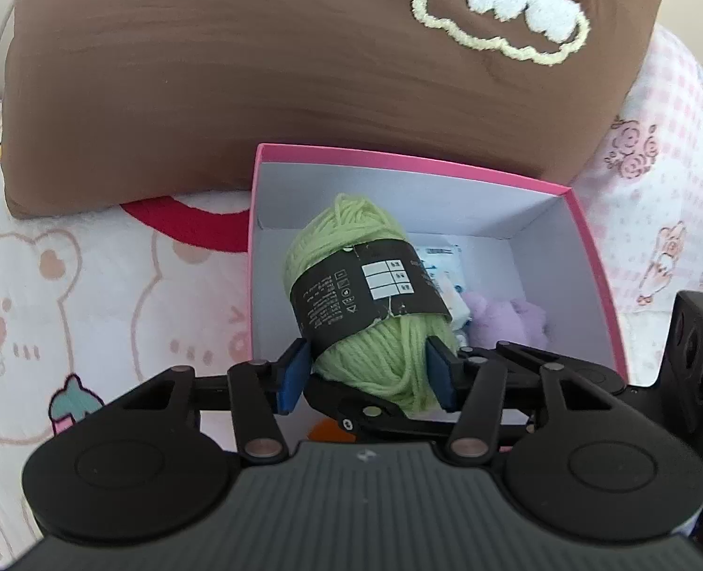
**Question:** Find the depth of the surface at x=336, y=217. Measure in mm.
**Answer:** 157 millimetres

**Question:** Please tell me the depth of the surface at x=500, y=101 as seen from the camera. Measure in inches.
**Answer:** 9.3 inches

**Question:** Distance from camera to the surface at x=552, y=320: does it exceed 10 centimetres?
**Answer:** Yep

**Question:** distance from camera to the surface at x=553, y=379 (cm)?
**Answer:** 8.4 centimetres

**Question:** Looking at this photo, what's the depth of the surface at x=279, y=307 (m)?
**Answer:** 0.280 metres

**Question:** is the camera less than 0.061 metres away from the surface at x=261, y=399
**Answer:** Nope

